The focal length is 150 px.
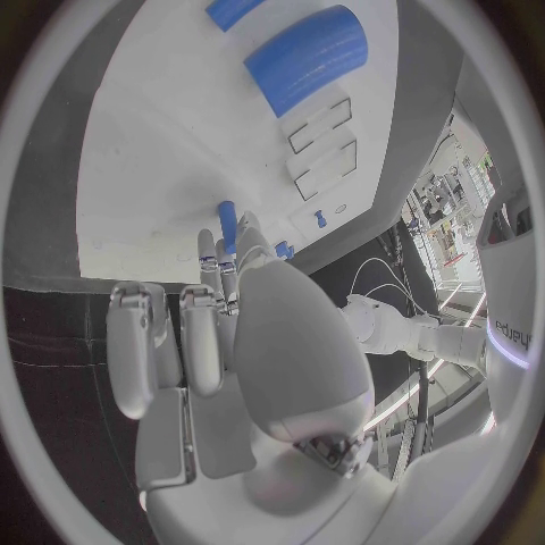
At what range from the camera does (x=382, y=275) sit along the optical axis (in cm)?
72.1

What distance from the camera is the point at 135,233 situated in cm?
12.0

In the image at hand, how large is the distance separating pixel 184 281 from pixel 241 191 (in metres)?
0.213

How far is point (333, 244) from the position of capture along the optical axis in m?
0.459

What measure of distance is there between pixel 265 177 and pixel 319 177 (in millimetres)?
55

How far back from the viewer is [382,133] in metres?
0.120

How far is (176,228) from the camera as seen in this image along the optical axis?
5.69 inches

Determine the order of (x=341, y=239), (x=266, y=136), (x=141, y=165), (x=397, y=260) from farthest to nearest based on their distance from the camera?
(x=397, y=260), (x=341, y=239), (x=266, y=136), (x=141, y=165)

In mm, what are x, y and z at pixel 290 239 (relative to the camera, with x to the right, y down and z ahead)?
(42, -49, 279)

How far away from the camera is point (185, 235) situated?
16.2 cm

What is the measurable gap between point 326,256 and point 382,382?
31.97 inches

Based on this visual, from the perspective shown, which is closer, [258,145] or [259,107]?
[259,107]

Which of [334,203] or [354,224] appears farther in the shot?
[354,224]

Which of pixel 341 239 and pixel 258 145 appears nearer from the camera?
pixel 258 145

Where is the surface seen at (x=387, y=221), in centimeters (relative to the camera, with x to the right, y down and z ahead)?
(46.0, -15.4, 46.9)

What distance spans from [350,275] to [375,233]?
0.266m

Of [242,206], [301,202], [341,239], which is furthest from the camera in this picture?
[341,239]

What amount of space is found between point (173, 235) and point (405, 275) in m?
0.918

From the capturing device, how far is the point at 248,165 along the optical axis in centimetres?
12.1

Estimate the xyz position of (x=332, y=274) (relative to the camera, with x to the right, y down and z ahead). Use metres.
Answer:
(0.354, 0.009, 0.799)

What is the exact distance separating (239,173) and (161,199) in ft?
0.229

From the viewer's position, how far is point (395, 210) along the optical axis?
1.278 feet

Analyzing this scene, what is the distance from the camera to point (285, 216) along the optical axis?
212 millimetres
